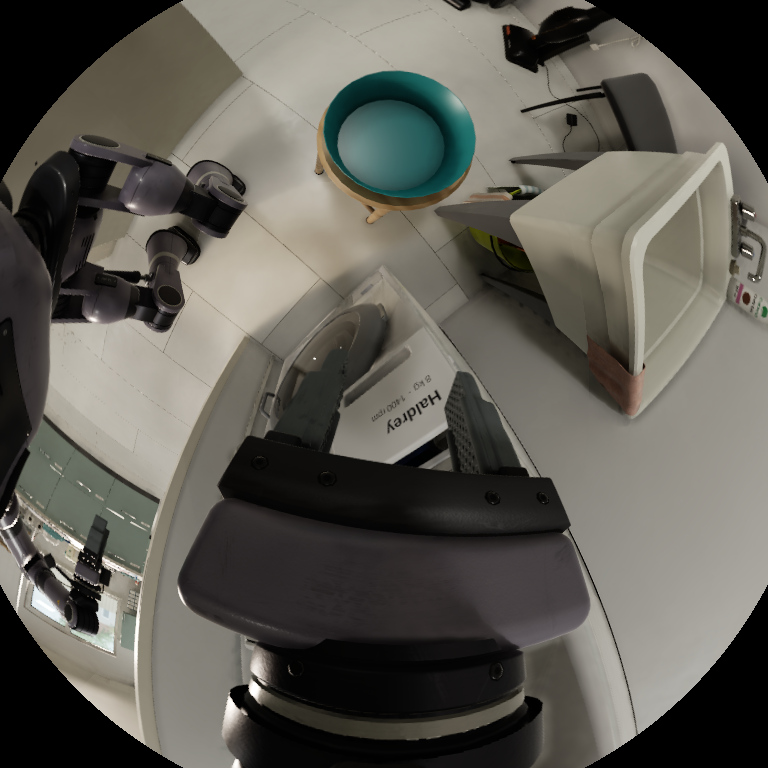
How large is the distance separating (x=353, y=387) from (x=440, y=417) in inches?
6.25

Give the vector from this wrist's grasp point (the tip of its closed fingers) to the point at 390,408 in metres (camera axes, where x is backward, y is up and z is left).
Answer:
(-0.152, -0.030, 0.001)

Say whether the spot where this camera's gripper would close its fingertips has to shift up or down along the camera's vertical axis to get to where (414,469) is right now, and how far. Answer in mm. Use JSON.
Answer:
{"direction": "down", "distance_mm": 24}

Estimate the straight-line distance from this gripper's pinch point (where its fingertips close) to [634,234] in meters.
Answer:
0.313

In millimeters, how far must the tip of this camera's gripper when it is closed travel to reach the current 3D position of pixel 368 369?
362

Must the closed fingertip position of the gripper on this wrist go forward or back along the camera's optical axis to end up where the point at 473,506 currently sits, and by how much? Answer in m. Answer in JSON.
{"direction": "back", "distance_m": 0.095}

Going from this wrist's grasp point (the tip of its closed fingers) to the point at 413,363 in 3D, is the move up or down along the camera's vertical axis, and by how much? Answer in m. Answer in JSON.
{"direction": "up", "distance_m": 0.023}

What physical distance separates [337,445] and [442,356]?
0.176 meters

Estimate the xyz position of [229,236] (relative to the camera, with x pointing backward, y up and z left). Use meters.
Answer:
(-0.756, 0.557, 0.584)

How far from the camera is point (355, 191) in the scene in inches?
15.87

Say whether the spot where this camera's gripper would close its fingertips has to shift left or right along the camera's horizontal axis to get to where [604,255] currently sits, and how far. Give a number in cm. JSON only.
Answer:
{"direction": "right", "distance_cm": 28.4}

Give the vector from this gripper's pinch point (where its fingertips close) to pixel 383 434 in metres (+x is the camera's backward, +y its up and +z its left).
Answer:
(-0.142, -0.060, 0.010)

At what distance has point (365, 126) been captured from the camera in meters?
0.318

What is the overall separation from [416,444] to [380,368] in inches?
5.26

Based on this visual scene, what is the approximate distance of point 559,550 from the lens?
0.149 feet

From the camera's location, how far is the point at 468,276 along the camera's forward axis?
1009 mm

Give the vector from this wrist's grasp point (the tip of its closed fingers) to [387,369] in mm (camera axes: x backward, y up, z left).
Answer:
(-211, 18, 4)

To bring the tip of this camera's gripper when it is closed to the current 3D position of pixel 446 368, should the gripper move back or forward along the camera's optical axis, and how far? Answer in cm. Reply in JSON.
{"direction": "forward", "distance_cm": 12.6}

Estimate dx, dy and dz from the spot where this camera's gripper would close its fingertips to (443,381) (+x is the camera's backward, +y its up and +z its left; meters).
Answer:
(-0.121, 0.001, -0.055)

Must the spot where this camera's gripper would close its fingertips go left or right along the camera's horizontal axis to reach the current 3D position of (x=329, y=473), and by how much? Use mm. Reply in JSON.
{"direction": "left", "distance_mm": 22}
